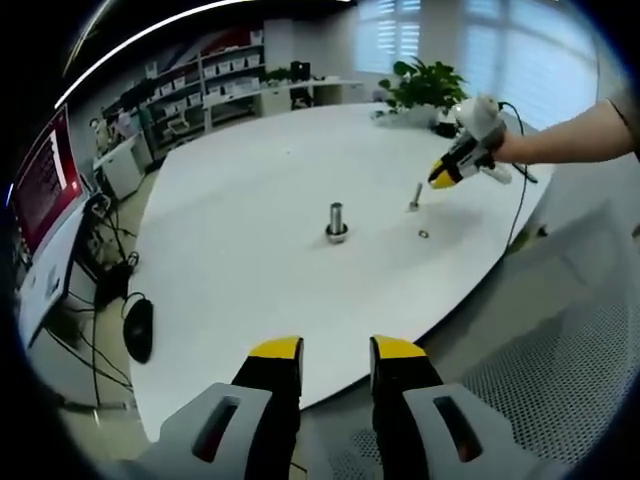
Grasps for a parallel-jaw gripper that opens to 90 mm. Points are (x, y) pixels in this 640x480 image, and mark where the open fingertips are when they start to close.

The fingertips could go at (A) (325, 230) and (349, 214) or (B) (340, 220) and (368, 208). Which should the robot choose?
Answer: A

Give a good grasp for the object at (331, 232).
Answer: [[325, 221], [346, 222]]

